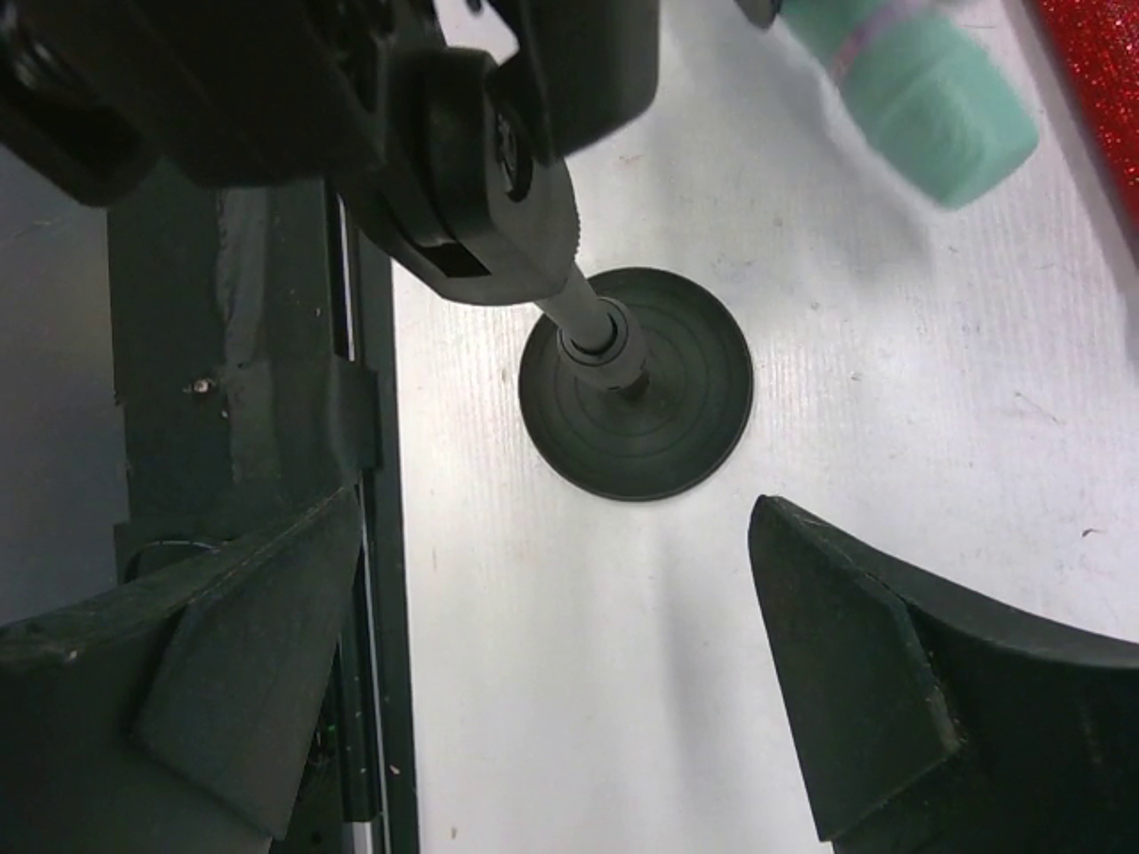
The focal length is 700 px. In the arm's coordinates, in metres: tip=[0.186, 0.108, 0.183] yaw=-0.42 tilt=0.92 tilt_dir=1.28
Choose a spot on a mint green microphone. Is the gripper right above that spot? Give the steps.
Mint green microphone: at (922, 89)
Where the gripper would land: (625, 481)
Error right in the picture ≈ 0.107 m
Error up in the picture ≈ 0.133 m
Picture right, in the arm's axes = (cos(yaw), sin(yaw)) = (cos(-0.42), sin(-0.42)) = (0.913, -0.408)
Picture up, in the arm's axes = (-sin(yaw), cos(yaw)) = (0.408, 0.913)
Move = error right * picture right + error up * picture up = 0.107 * (0.913, -0.408) + 0.133 * (0.408, 0.913) = (0.152, 0.078) m
New position = tip + move = (0.186, 0.108) + (0.152, 0.078) = (0.338, 0.186) m
Length of the move = sqrt(0.152^2 + 0.078^2) = 0.171 m
Lined up (within 0.02 m)? 0.171 >= 0.02, so no
